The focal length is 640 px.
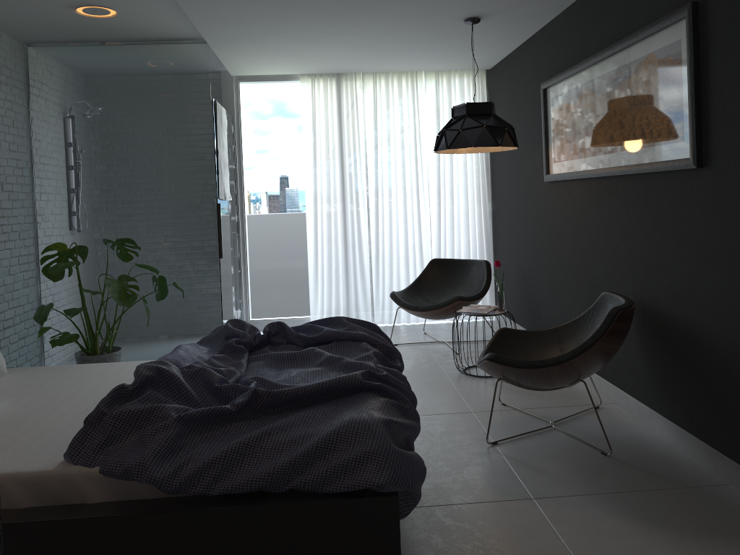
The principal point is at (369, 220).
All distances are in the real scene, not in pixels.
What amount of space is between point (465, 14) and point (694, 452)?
116 inches

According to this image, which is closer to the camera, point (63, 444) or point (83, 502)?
point (83, 502)

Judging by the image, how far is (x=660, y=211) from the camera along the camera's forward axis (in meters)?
3.18

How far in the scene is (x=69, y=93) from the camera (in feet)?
16.2

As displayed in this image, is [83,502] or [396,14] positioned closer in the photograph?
[83,502]

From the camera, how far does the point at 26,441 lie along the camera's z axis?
2.27 meters

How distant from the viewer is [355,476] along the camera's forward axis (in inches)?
78.1

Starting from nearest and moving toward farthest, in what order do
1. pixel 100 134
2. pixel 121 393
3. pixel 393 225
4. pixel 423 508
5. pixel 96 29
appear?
pixel 121 393 < pixel 423 508 < pixel 96 29 < pixel 100 134 < pixel 393 225

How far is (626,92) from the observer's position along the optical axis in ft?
11.4

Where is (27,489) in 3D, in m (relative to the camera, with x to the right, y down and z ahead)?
(-1.07, 0.84, 2.00)

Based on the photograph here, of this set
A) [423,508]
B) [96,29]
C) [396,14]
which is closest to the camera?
[423,508]

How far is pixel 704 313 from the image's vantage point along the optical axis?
2834 mm

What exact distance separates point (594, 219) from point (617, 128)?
633 millimetres

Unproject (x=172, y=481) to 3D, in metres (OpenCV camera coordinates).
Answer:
(-0.61, 0.80, 1.96)

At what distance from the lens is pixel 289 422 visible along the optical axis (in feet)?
7.08

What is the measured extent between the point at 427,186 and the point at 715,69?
3740 mm

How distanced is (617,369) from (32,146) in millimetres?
4474

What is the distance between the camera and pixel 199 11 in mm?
4019

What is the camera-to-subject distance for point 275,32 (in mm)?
4598

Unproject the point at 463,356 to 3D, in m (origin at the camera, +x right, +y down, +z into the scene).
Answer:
(0.73, 1.06, 4.98)

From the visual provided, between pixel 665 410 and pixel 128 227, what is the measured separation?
12.9ft

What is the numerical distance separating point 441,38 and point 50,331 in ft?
12.5

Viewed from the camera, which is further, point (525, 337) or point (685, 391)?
point (525, 337)
